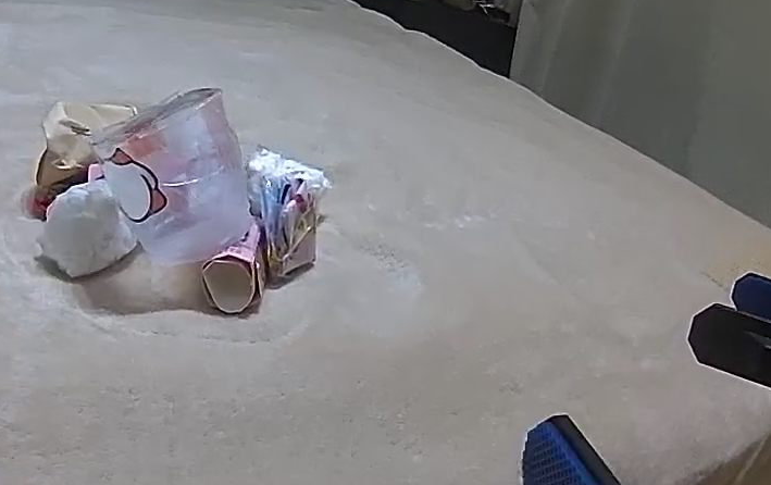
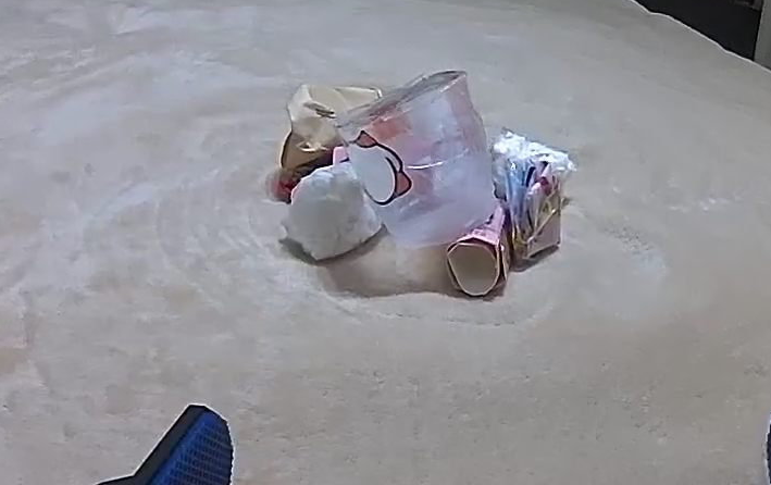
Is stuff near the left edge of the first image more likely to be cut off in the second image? No.
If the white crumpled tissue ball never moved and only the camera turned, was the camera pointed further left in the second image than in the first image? Yes.
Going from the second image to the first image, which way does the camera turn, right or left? Right.
